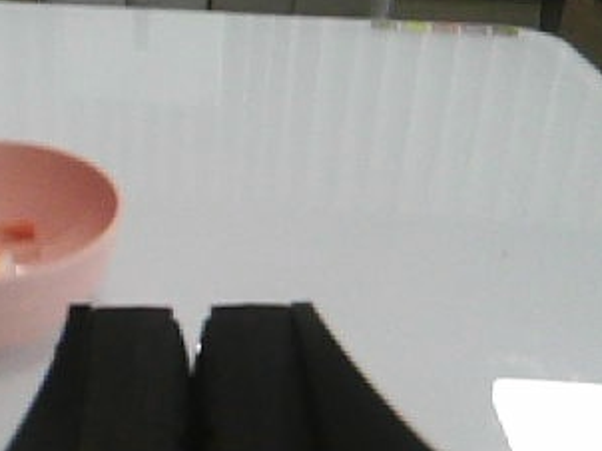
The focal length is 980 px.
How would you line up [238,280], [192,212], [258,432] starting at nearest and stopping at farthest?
[258,432] → [238,280] → [192,212]

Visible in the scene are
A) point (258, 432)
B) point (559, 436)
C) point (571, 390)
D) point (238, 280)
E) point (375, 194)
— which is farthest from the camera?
point (375, 194)

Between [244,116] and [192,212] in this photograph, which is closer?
[192,212]

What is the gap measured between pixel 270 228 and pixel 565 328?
0.520 feet

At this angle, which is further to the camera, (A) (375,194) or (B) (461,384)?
(A) (375,194)

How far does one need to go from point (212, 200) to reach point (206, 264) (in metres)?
0.073

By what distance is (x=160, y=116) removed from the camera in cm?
68.2

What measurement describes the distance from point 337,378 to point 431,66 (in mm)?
754

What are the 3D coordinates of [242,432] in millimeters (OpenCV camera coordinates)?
(-5, 19, 92)

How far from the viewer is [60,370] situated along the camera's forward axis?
9.9cm

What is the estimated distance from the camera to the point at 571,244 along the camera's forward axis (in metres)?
0.580

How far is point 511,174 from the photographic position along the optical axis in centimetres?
65.4

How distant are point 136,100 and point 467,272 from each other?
0.286 meters

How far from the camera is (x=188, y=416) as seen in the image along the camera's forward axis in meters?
0.095

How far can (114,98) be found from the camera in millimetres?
704

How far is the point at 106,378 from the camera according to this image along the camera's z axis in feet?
0.319

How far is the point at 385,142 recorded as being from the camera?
2.228 ft

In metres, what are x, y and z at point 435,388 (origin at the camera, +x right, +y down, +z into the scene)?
(0.057, 0.069, 0.447)

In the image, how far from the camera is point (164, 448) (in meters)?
0.087

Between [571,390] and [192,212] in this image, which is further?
[192,212]

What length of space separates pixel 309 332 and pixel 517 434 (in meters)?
0.341

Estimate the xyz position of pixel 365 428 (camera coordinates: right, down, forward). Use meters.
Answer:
(0.005, 0.017, 0.088)

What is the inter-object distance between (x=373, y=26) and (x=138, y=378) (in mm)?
840
